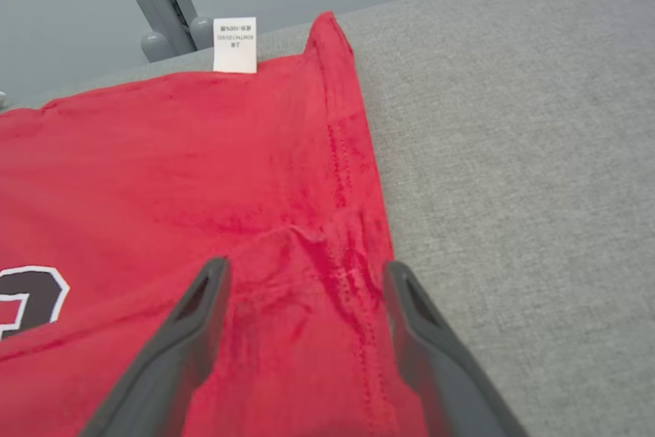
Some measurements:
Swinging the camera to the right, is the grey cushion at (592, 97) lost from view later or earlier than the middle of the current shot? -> Later
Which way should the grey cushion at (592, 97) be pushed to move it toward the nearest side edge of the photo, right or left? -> Right
